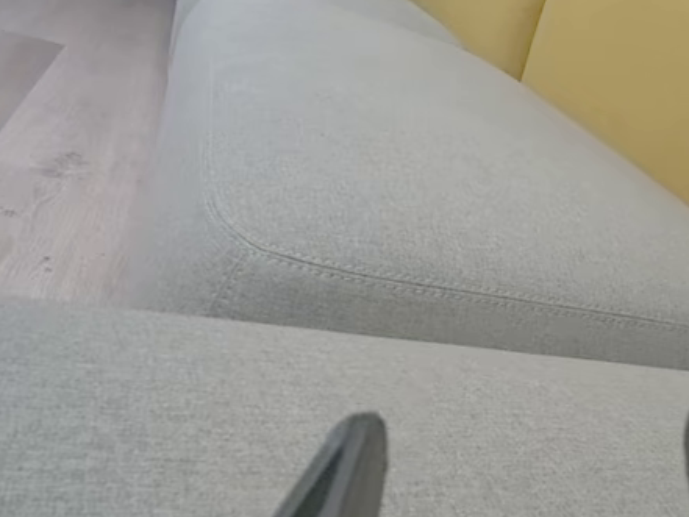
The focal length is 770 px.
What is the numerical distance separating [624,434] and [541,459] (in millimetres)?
51

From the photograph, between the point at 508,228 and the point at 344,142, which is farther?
the point at 344,142

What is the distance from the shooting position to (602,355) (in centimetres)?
51.4

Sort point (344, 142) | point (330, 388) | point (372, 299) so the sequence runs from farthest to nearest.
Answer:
1. point (344, 142)
2. point (372, 299)
3. point (330, 388)

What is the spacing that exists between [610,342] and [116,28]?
2212 millimetres

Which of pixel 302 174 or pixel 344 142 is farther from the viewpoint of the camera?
pixel 344 142

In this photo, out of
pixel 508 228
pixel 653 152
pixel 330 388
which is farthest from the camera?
pixel 653 152

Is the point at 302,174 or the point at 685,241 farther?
the point at 685,241

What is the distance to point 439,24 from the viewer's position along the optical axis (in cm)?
185.8

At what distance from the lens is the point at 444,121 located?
746mm

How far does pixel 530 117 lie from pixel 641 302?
470 mm

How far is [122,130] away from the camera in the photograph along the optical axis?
1657 millimetres

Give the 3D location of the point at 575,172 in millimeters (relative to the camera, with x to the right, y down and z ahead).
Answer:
(220, -85, 726)

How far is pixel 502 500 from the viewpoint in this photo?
0.214m

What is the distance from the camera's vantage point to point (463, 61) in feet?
4.194

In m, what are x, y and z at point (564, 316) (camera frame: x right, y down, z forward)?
(0.149, 0.038, 0.508)

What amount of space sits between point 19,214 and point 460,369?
1031 millimetres

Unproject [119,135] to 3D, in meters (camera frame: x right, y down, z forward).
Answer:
(-0.408, -0.224, 1.619)

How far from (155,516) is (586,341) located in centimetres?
38.4

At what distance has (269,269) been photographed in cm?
47.7

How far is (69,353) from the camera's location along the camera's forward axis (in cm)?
26.0

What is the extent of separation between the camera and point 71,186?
1338 mm
